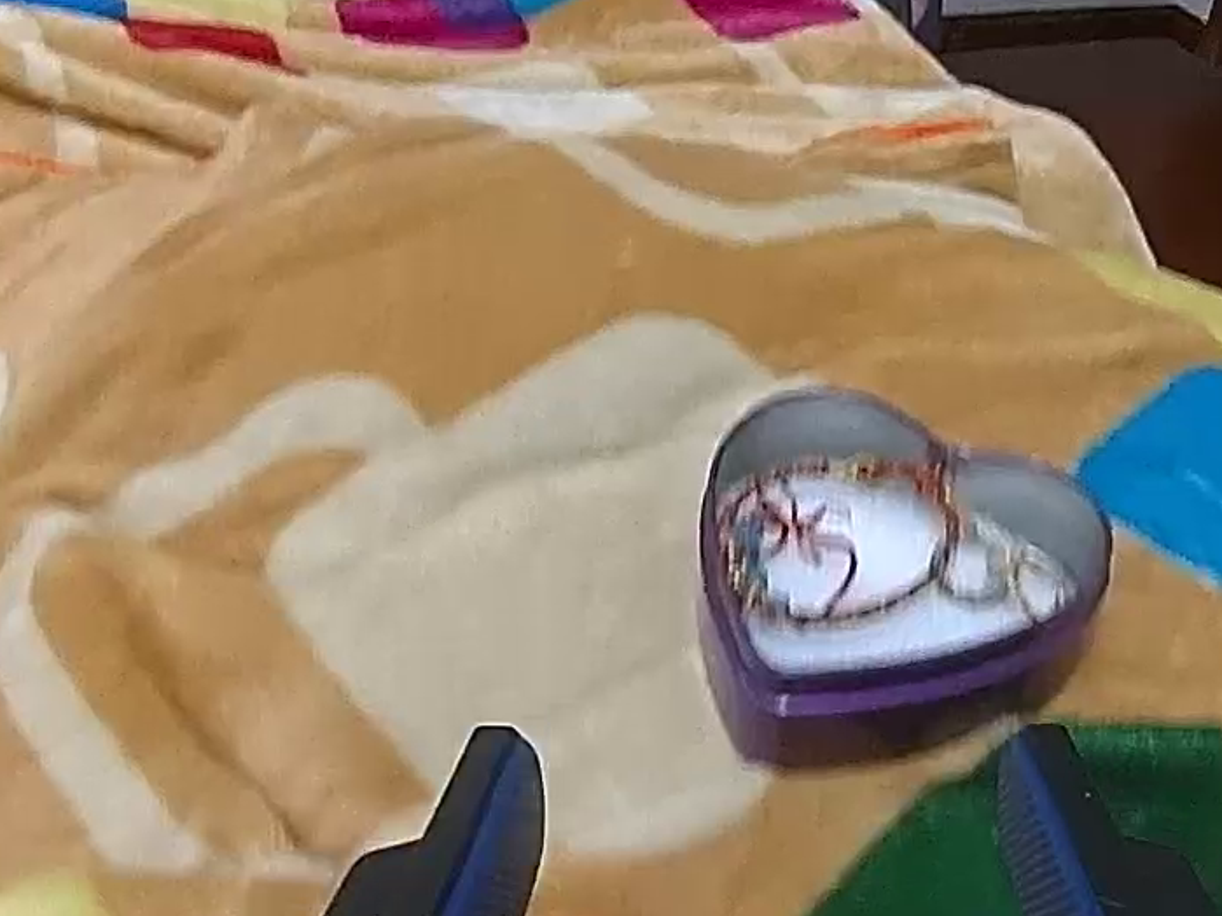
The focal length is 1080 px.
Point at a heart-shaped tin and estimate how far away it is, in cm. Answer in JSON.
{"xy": [892, 581], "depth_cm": 25.9}
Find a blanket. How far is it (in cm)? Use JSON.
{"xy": [193, 408], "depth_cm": 28.5}
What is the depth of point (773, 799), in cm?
22.8
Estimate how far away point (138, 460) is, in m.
0.273
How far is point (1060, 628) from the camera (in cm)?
23.8
